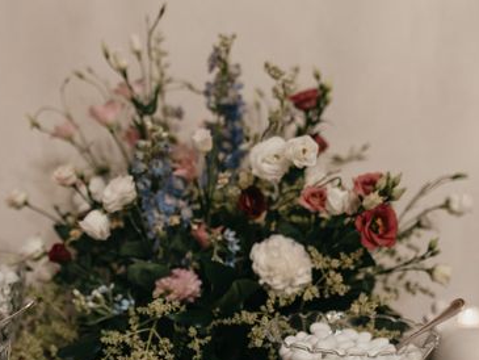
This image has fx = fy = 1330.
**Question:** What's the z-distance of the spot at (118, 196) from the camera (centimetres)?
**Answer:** 150.0 centimetres

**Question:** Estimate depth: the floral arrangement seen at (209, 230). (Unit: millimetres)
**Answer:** 1514 millimetres

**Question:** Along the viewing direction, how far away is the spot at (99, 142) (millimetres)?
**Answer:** 1732 millimetres

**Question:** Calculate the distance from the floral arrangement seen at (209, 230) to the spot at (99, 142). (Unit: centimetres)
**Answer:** 28.5 centimetres

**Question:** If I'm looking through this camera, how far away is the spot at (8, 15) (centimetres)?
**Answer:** 168.8 centimetres

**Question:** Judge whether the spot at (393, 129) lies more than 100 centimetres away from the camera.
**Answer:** yes

